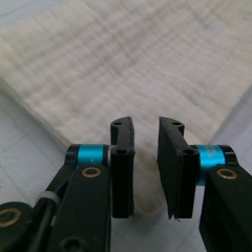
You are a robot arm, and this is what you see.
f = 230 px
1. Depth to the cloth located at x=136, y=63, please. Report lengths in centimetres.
Maybe 16.2 cm.
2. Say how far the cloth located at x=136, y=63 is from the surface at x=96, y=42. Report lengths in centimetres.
Straight line: 3.2 cm.
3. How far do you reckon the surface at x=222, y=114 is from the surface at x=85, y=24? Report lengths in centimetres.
That's roughly 10.6 cm.
